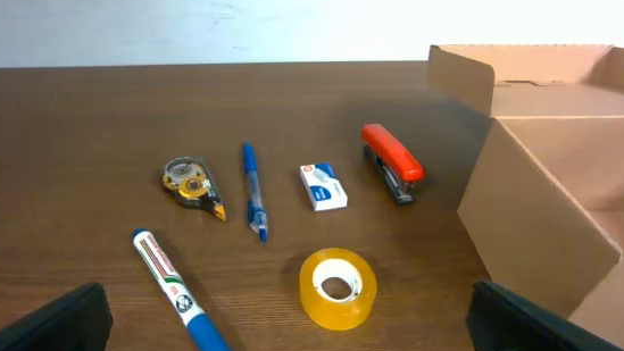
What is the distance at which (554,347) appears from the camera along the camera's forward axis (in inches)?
2.72

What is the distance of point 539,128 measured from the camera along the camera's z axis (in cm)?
29.3

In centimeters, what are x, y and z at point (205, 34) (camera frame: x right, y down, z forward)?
(-16.6, -21.9, 56.2)

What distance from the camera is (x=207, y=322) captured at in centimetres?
24.0

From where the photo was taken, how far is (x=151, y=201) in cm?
34.3

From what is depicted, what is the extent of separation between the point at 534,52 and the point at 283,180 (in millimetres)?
304

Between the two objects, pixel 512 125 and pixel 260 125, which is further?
pixel 260 125

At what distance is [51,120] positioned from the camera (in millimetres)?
446

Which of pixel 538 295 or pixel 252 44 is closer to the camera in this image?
pixel 538 295

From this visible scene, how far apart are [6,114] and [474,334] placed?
57.8 cm

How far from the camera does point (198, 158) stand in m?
0.40

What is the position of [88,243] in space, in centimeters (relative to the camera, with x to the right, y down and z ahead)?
(-18.9, 5.8, 30.2)

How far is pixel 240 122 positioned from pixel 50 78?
32.6 cm

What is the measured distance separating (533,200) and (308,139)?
0.811 ft

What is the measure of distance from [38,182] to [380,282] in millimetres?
345

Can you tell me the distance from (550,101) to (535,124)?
2.35 inches

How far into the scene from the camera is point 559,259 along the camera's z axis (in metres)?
0.22

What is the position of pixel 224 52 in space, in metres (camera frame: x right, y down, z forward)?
(-0.141, -0.197, 0.583)

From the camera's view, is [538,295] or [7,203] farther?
[7,203]

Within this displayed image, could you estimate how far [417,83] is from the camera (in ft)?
1.83

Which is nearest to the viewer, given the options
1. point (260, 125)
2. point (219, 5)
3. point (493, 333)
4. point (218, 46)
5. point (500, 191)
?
point (493, 333)

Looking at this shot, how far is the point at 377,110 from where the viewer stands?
19.29 inches

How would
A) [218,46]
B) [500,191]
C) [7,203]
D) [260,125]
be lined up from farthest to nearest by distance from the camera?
[218,46], [260,125], [7,203], [500,191]
